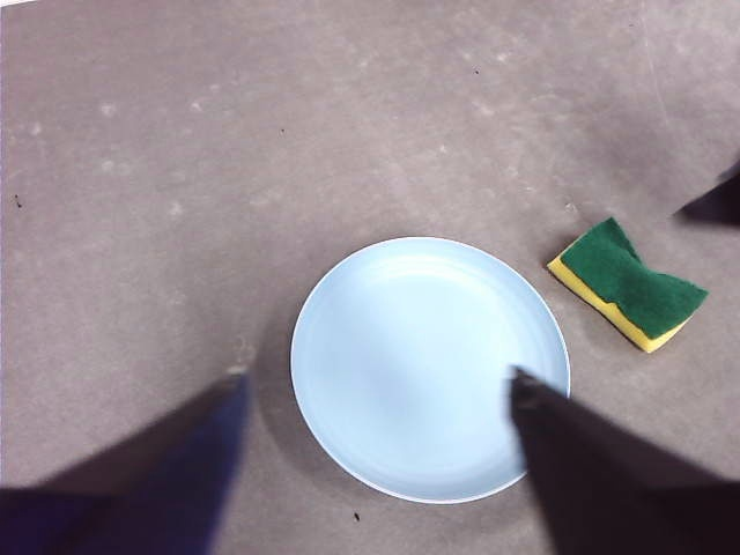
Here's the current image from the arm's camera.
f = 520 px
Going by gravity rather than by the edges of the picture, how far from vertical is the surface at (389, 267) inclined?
Around 54 degrees.
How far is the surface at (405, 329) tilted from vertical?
Around 88 degrees.
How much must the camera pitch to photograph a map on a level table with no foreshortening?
Around 31 degrees.
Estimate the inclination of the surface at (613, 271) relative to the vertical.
Around 59 degrees.
